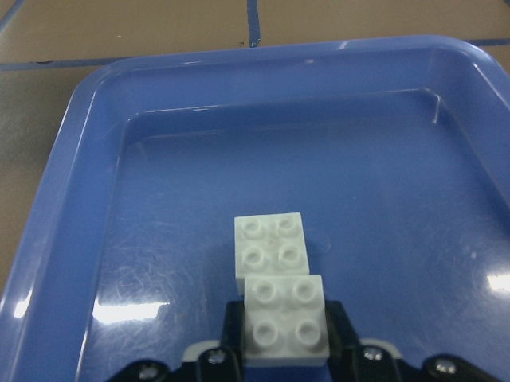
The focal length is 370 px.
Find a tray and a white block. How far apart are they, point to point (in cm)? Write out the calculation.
Tray: pixel (378, 138), depth ≈ 23.5 cm
White block: pixel (285, 332), depth ≈ 14.3 cm
Offset across the image ≈ 11.0 cm
Depth offset = 23.5 - 14.3 = 9.2 cm
Straight-line distance = √(offset across the image² + depth offset²) = √(11.0² + 9.2²) = 14.3 cm
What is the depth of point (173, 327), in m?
0.17
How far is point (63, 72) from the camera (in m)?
0.30
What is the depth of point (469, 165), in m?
0.22
